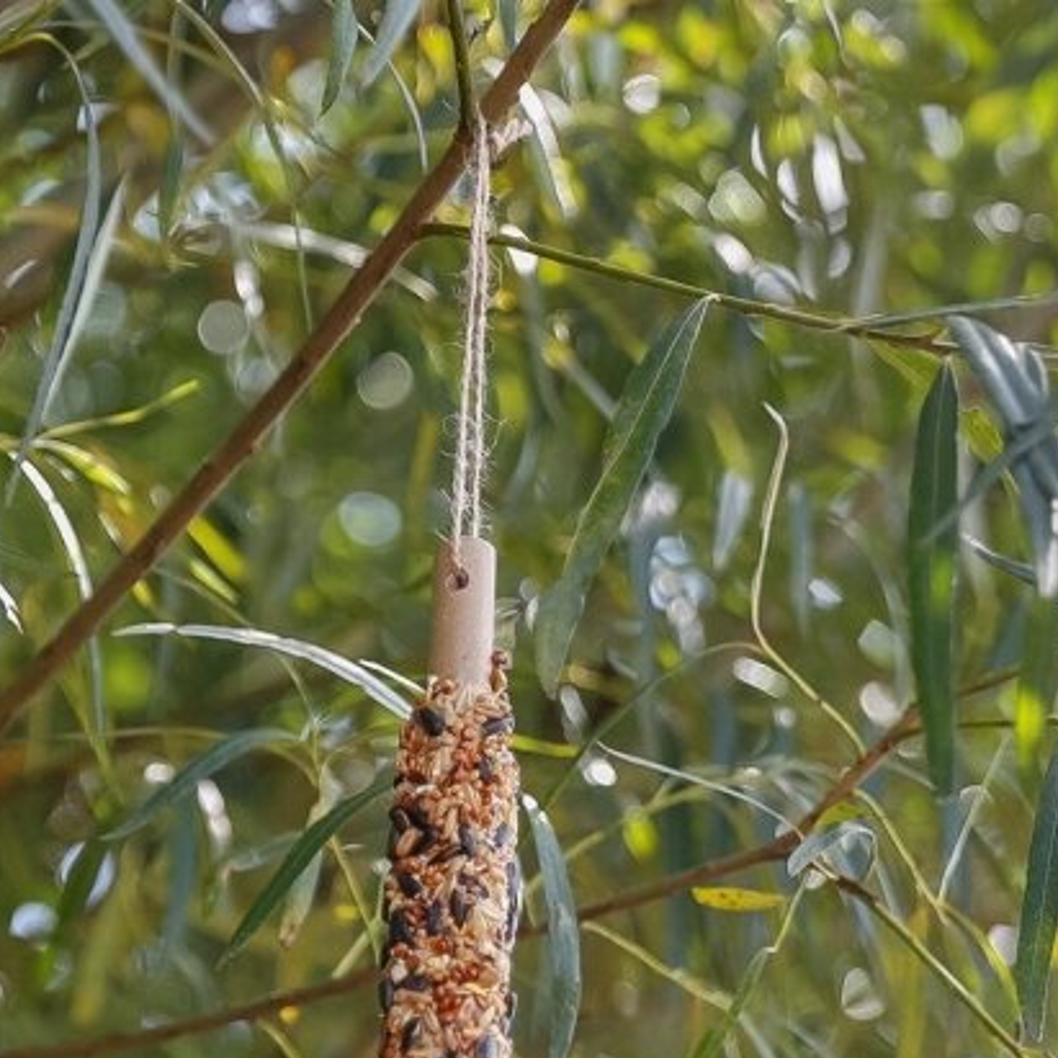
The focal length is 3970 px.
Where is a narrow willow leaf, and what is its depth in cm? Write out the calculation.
Pixel: (935, 572)
Endpoints: (935, 788), (940, 366)
Size in pixels = √((940 - 935)² + (788 - 366)²) = 422 px
Actual size ≈ 10.2 cm
Distance = focal length × actual size / size in pixels = 3970 × 10.2 / 422 = 96.0 cm
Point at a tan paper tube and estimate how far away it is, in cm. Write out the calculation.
Pixel: (464, 611)
Endpoints: (462, 683), (467, 539)
Size in pixels = √((467 - 462)² + (683 - 539)²) = 144 px
Actual size ≈ 3.7 cm
Distance = focal length × actual size / size in pixels = 3970 × 3.7 / 144 = 102.0 cm
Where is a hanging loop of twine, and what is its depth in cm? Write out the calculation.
Pixel: (472, 353)
Endpoints: (467, 534), (477, 122)
Size in pixels = √((477 - 467)² + (534 - 122)²) = 412 px
Actual size ≈ 10.7 cm
Distance = focal length × actual size / size in pixels = 3970 × 10.7 / 412 = 103.1 cm
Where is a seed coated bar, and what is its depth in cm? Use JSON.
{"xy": [441, 1028], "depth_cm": 101.0}
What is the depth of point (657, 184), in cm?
158.1
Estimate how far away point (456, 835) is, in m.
1.017
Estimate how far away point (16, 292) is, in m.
1.537
